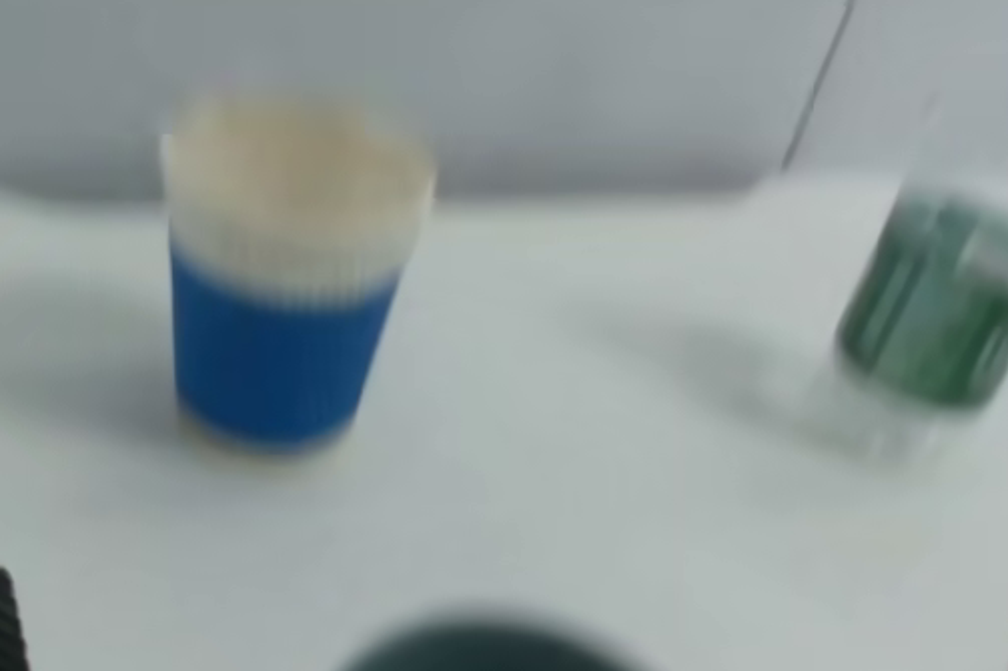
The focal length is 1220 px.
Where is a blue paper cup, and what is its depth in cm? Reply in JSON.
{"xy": [283, 377], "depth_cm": 37.6}
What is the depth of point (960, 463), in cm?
47.5
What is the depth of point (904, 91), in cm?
72.0
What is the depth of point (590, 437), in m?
0.43
